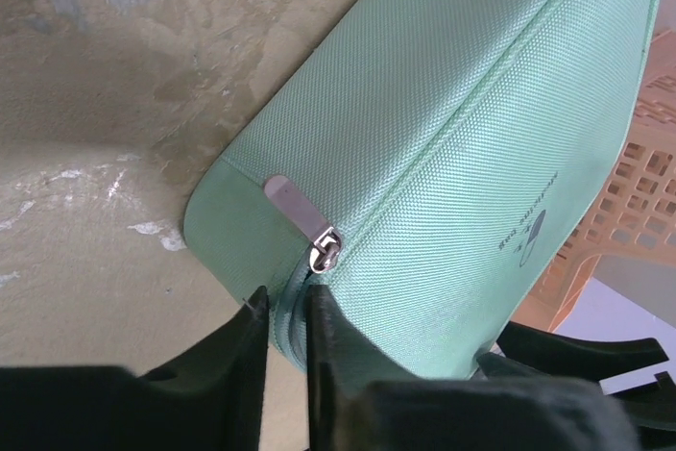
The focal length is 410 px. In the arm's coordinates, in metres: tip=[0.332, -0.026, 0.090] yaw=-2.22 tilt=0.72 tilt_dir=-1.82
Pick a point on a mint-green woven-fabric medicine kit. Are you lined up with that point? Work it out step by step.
Mint-green woven-fabric medicine kit: pixel (437, 137)
Spot straight below the gripper: (264, 265)
Offset right in the picture ≈ 0.063 m
Offset up in the picture ≈ 0.046 m
Picture right, in the arm's axes = (cos(yaw), sin(yaw)) = (cos(-2.22), sin(-2.22)) = (-0.605, -0.797)
Picture up, in the arm's axes = (-sin(yaw), cos(yaw)) = (0.797, -0.605)
Move = offset right × picture right + offset up × picture up = 0.063 × (-0.605, -0.797) + 0.046 × (0.797, -0.605) = (-0.001, -0.078) m
Goal = tip + move = (0.332, -0.026) + (-0.001, -0.078) = (0.331, -0.104) m
Distance to move = √((-0.001)² + (-0.078)²) = 0.078 m
Lined up (within 0.02 m)? 0.078 ≥ 0.02, so no
